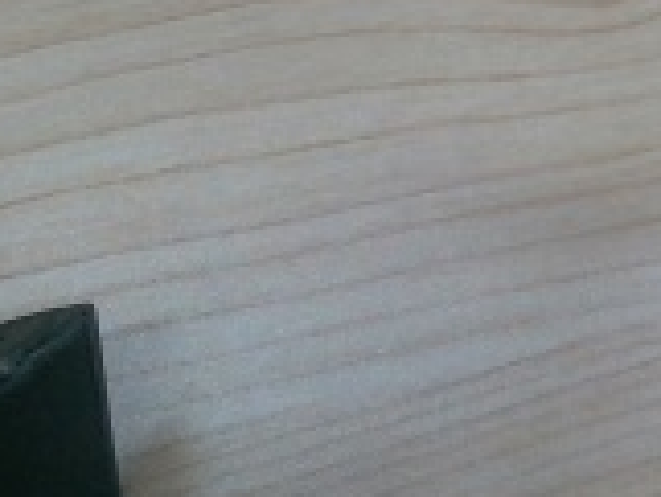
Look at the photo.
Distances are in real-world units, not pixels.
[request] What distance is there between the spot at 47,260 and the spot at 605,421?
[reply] I get 7.1 cm.
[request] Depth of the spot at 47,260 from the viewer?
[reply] Around 11.7 cm.
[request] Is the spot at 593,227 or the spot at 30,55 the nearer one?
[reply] The closer one is the spot at 593,227.
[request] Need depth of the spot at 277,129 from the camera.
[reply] Looks like 12.2 cm.
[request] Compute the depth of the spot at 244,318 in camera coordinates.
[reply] I'd estimate 11.1 cm.
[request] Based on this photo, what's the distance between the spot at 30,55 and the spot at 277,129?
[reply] roughly 3.7 cm
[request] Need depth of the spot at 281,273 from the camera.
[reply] Looks like 11.3 cm.
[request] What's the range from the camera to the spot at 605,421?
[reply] Its depth is about 10.0 cm.
